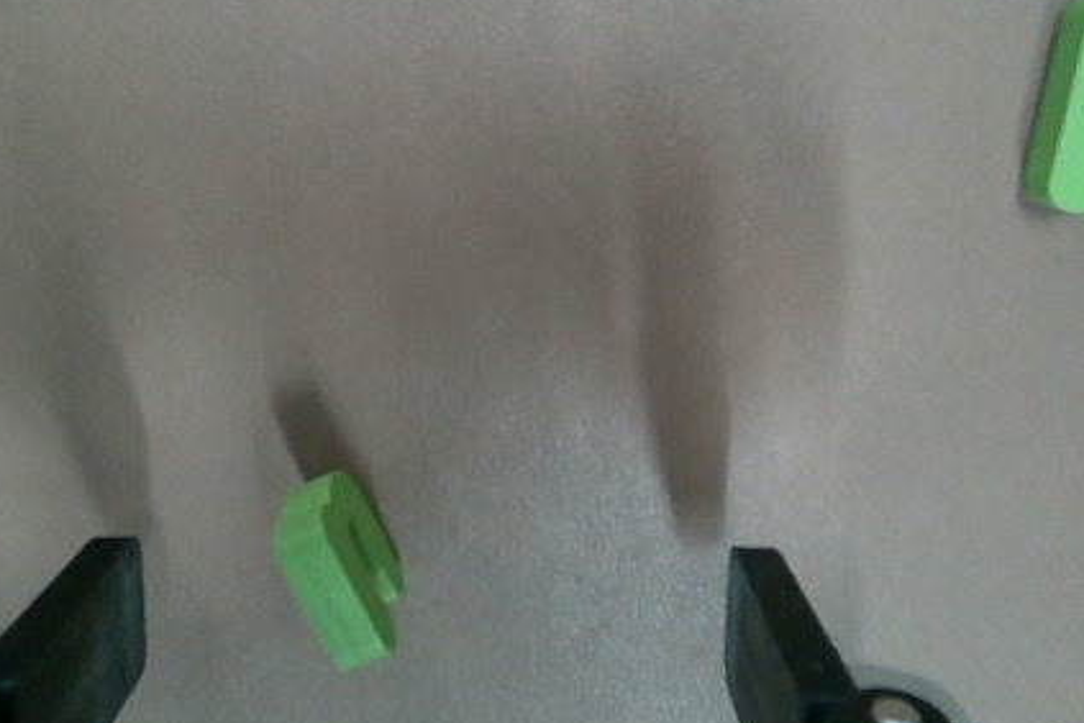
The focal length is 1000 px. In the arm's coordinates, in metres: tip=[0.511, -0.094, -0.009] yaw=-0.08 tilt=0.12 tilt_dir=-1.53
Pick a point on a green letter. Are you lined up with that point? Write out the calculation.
Green letter: pixel (334, 552)
Where the gripper would land: (437, 594)
Error right in the picture ≈ -0.013 m
Error up in the picture ≈ 0.021 m
Picture right, in the arm's axes = (cos(yaw), sin(yaw)) = (cos(-0.08), sin(-0.08)) = (0.997, -0.080)
Picture up, in the arm's axes = (-sin(yaw), cos(yaw)) = (0.080, 0.997)
Move = error right × picture right + error up × picture up = -0.013 × (0.997, -0.080) + 0.021 × (0.080, 0.997) = (-0.011, 0.022) m
New position = tip + move = (0.511, -0.094) + (-0.011, 0.022) = (0.500, -0.072) m
Distance to move = √((-0.011)² + 0.022²) = 0.025 m
Lined up (within 0.02 m)? 0.025 ≥ 0.02, so no
